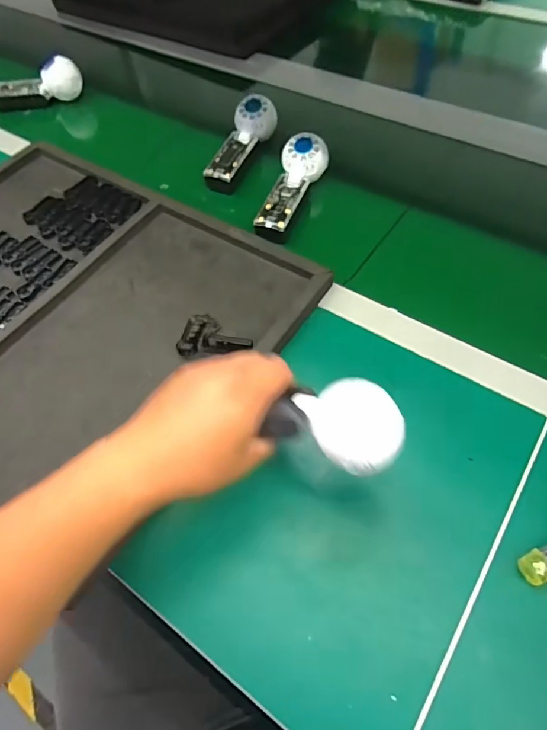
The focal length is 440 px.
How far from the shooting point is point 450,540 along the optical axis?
38.6 cm

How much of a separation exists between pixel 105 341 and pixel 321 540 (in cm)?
33.2

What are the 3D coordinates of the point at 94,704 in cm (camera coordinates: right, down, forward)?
(-19.6, 37.1, 48.2)

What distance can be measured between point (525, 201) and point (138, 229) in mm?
718

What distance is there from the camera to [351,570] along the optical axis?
373 mm

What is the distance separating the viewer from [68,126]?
86.6 centimetres

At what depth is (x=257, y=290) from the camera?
529mm

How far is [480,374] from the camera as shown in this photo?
1.549ft

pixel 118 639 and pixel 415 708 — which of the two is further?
pixel 118 639

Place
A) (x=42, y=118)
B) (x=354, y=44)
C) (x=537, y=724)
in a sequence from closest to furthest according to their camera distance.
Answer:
(x=537, y=724), (x=42, y=118), (x=354, y=44)

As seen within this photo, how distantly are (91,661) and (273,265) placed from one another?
504 mm

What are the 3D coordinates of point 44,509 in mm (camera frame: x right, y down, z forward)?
(-146, 92, 279)

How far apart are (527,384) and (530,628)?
22.6 centimetres

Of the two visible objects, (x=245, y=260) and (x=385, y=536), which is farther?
(x=245, y=260)

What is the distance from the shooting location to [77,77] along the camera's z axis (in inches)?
31.39

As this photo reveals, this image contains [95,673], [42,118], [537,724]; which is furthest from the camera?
[42,118]

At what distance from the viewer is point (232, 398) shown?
320 mm

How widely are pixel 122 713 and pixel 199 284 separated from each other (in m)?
0.49

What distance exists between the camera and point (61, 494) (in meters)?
0.29

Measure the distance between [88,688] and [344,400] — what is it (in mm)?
451

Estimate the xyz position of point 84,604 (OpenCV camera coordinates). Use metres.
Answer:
(-0.220, 0.278, 0.513)

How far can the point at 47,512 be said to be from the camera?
0.911 feet
